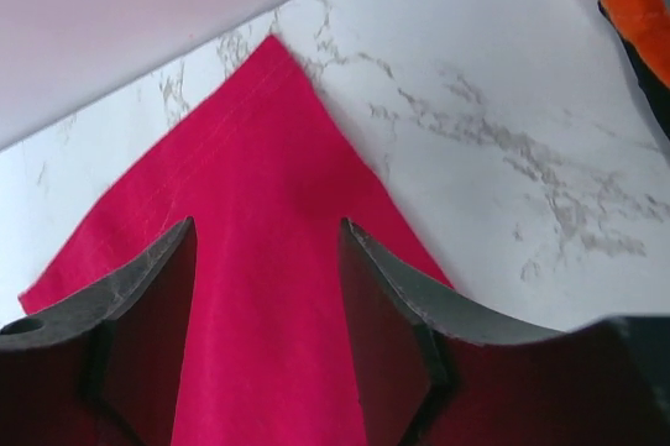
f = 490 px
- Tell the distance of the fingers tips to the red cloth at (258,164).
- 5.2 cm
